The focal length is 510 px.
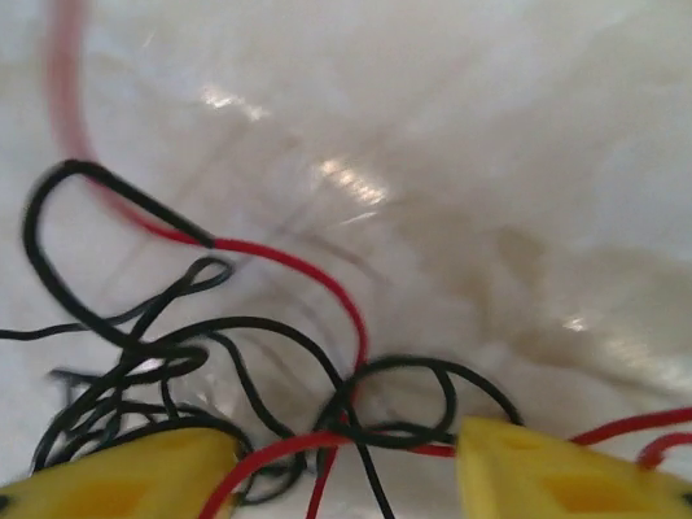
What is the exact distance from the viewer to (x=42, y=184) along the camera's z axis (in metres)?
0.109

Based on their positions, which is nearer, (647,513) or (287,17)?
(647,513)

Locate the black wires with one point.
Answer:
[125, 361]

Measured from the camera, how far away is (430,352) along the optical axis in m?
0.095

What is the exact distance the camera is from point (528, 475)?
0.069 m

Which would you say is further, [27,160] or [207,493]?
[27,160]

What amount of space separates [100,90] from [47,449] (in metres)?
0.078

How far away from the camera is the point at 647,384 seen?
0.290ft

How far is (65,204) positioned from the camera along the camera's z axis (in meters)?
0.108

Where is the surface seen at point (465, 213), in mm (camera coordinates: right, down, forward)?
(22, -8, 92)

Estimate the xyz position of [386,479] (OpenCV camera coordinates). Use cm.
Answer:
(0.8, 4.3, 9.9)

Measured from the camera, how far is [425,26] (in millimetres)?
90

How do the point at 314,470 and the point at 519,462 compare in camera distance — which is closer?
the point at 519,462

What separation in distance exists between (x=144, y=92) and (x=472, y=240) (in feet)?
0.234

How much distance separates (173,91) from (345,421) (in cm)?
7.4

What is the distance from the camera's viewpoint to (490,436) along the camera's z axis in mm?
81

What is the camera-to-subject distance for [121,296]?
10.8cm
